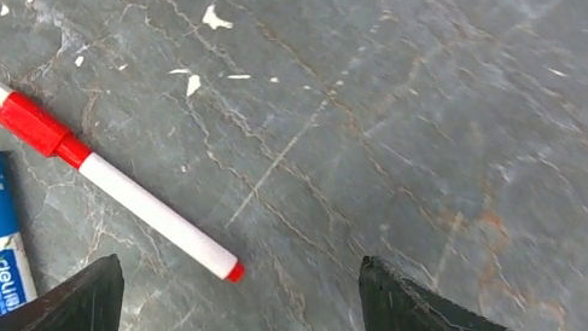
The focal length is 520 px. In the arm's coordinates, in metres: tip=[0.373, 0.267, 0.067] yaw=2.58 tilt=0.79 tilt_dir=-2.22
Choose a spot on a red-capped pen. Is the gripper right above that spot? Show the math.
Red-capped pen: at (123, 189)
Going straight down, the gripper lands at: (229, 237)
Error right in the image: about -0.040 m
Error up in the image: about 0.020 m
Image right, in the arm's axes = (cos(yaw), sin(yaw)) = (cos(2.58), sin(2.58)) = (-0.846, 0.533)
Image up, in the arm's axes = (-sin(yaw), cos(yaw)) = (-0.533, -0.846)
Move = error right * image right + error up * image up = -0.040 * (-0.846, 0.533) + 0.020 * (-0.533, -0.846) = (0.023, -0.038) m
New position = tip + move = (0.373, 0.267) + (0.023, -0.038) = (0.396, 0.229) m
Length of the move = sqrt(0.023^2 + (-0.038)^2) = 0.044 m
Lined up (within 0.02 m)? 0.044 >= 0.02, so no
